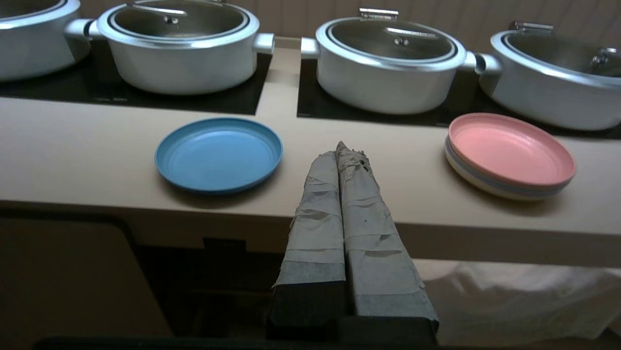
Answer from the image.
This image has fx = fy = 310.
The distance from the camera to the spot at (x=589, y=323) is 0.854 meters.
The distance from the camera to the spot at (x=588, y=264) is 0.515 meters.
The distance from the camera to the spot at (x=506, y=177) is 0.460 meters.
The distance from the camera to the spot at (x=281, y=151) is 0.513 meters.
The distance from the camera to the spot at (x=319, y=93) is 0.727 meters.
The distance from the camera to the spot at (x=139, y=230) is 0.468 meters.
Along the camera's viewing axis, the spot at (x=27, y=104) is 0.602 meters out.
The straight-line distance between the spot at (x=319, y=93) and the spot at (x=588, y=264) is 0.592 meters.
